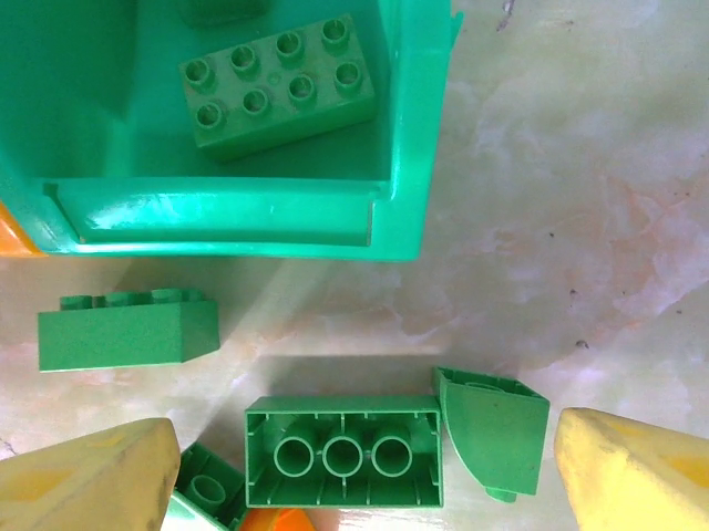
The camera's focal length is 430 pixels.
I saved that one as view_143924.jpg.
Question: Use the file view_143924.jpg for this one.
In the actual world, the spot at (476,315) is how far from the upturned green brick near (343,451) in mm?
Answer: Roughly 68 millimeters.

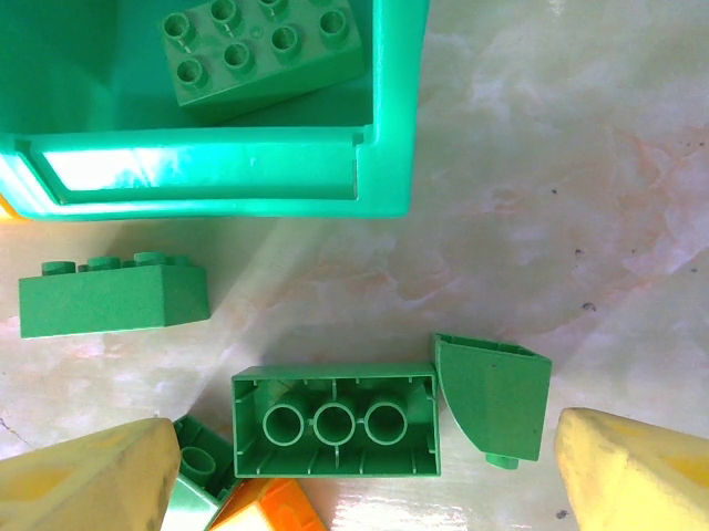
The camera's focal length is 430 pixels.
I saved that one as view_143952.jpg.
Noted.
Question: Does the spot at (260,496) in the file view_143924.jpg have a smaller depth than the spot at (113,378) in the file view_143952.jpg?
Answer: Yes.

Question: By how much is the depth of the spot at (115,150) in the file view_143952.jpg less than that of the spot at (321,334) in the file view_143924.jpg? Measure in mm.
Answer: 45 millimeters.

